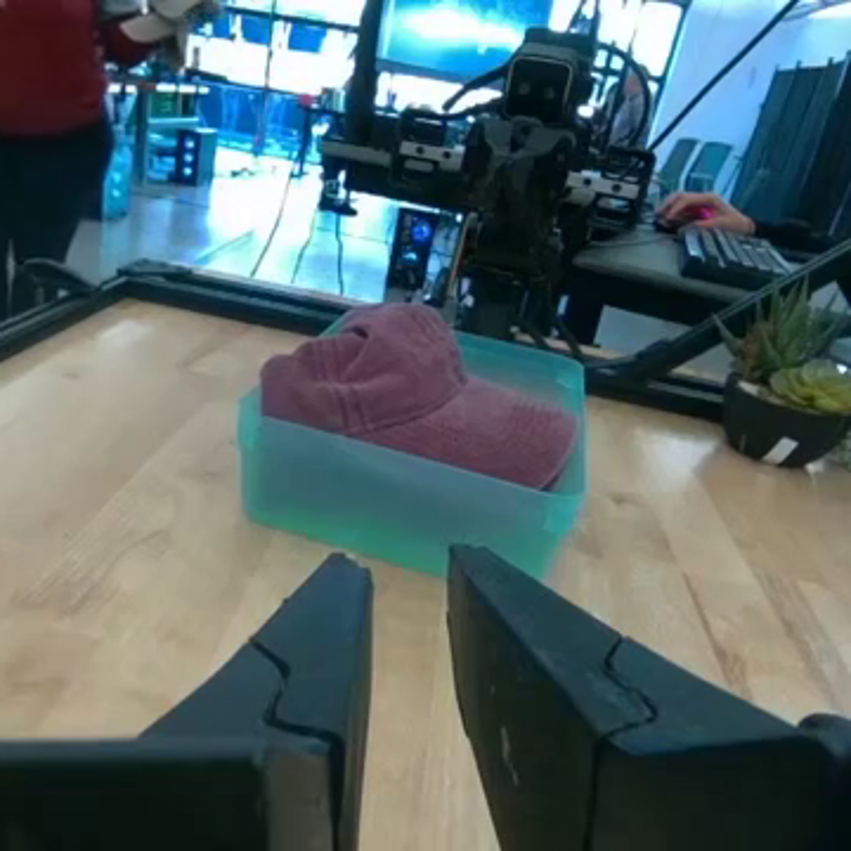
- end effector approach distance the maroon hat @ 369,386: 0.328 metres
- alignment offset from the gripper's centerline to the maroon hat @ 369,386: right 0.010 metres and down 0.070 metres
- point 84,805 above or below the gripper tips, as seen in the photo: below
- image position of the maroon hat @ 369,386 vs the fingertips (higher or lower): higher
